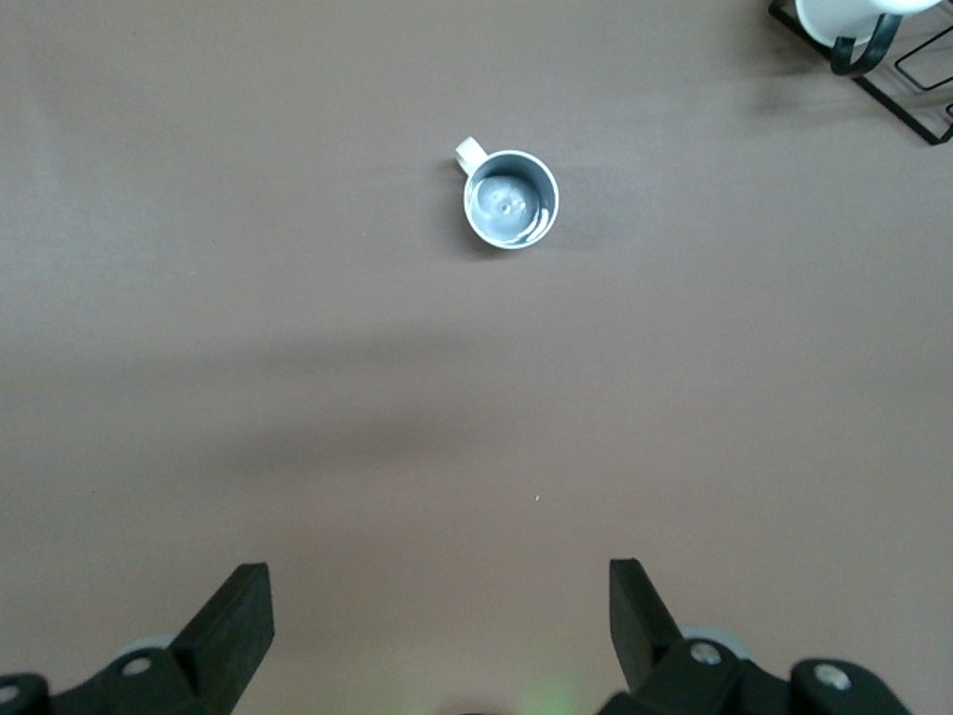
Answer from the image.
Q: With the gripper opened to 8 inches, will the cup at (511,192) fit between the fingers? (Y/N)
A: Y
